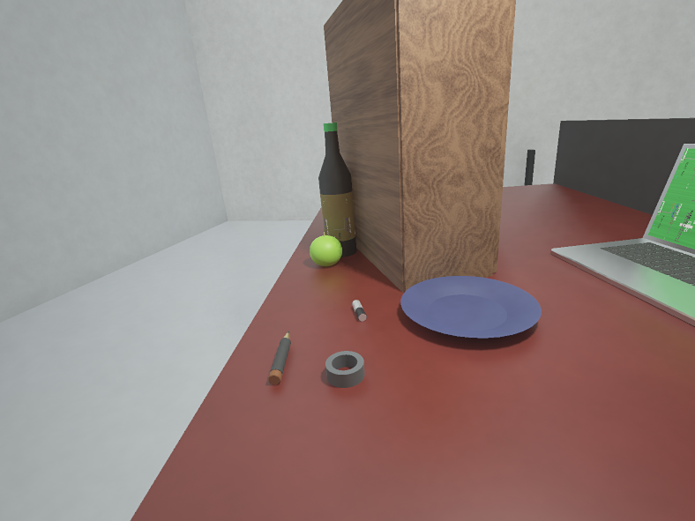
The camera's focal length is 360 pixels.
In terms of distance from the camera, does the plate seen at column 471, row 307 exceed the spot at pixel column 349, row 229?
no
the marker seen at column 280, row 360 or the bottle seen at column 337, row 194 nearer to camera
the marker
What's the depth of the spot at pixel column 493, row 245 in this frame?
roughly 67.5 cm
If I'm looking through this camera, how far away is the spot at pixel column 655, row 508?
roughly 27.6 cm
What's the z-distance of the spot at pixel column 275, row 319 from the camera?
roughly 60.1 cm
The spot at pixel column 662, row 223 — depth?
roughly 75.4 cm
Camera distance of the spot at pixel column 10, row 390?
roughly 156.8 cm
